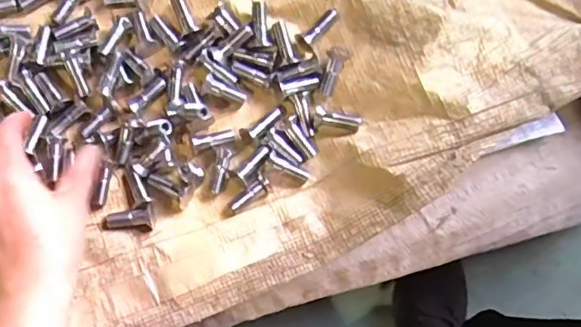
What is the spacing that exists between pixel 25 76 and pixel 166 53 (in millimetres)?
111

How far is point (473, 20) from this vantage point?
1.416ft

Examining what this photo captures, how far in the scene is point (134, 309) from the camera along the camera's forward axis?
0.361 metres

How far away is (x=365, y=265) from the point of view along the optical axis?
425mm

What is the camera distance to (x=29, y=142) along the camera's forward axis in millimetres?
378

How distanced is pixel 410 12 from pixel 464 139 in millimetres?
108

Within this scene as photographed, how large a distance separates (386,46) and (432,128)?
0.077m

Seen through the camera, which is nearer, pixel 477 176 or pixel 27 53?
pixel 27 53

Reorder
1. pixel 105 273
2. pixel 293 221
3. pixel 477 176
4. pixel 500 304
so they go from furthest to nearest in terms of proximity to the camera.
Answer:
1. pixel 500 304
2. pixel 477 176
3. pixel 293 221
4. pixel 105 273

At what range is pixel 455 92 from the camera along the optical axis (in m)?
0.408

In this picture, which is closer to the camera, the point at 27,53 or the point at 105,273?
the point at 105,273

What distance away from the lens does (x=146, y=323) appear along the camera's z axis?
0.361m

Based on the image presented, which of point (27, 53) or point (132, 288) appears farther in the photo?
point (27, 53)

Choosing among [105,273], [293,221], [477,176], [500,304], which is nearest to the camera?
[105,273]

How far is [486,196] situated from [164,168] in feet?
0.858

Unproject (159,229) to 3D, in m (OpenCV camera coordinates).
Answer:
(-0.099, 0.050, 0.383)

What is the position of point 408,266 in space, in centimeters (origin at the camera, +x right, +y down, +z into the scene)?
(9.7, 8.7, 44.3)

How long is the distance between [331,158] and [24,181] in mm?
225

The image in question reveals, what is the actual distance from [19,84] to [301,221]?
0.798 feet

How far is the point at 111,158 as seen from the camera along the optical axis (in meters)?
0.393

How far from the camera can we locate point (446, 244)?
1.462ft

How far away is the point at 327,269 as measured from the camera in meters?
0.417

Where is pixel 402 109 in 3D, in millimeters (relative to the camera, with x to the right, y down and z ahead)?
(83, -40, 412)
